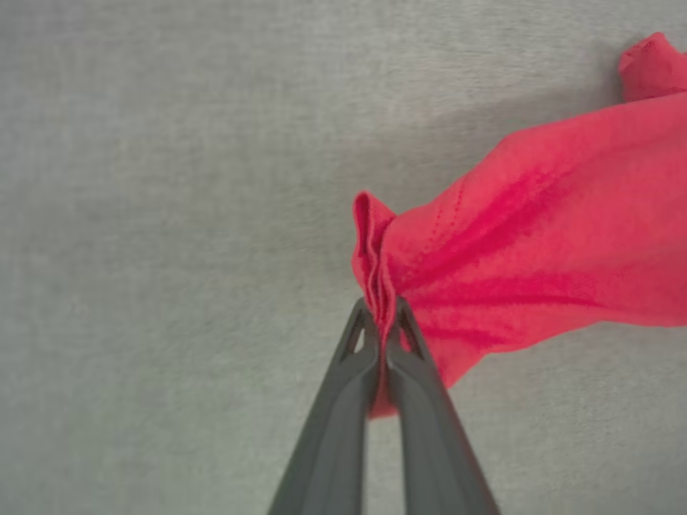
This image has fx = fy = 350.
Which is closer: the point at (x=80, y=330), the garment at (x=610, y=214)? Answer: the garment at (x=610, y=214)
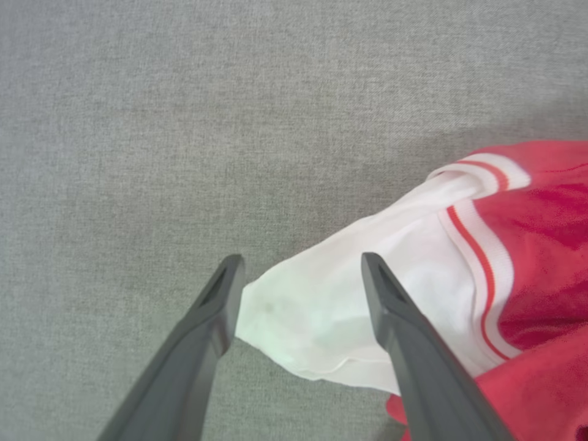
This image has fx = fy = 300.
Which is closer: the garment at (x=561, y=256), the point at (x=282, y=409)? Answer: the garment at (x=561, y=256)
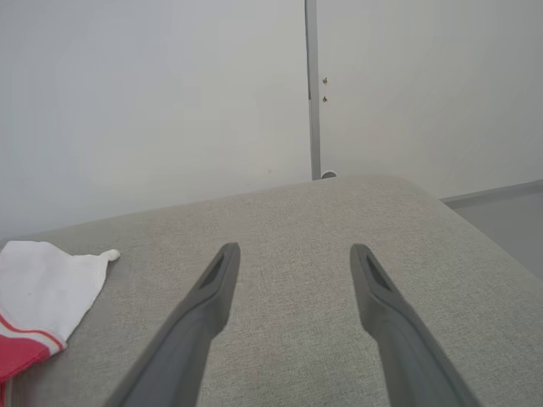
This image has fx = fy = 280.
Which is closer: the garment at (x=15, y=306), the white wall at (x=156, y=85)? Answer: the garment
